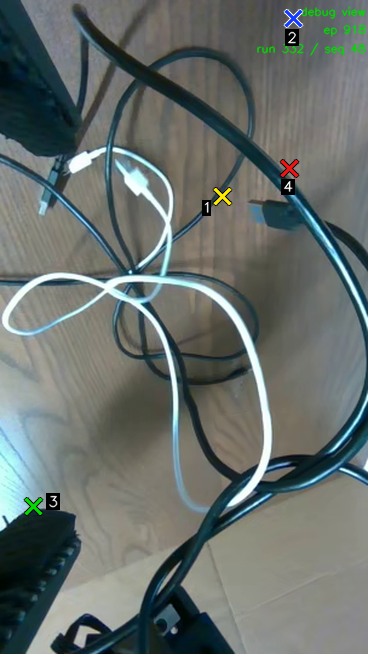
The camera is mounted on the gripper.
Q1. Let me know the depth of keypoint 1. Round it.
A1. 36 cm.

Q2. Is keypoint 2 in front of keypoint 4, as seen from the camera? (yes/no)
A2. Yes.

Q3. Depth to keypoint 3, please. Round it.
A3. 58 cm.

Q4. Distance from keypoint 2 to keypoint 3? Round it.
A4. 65 cm.

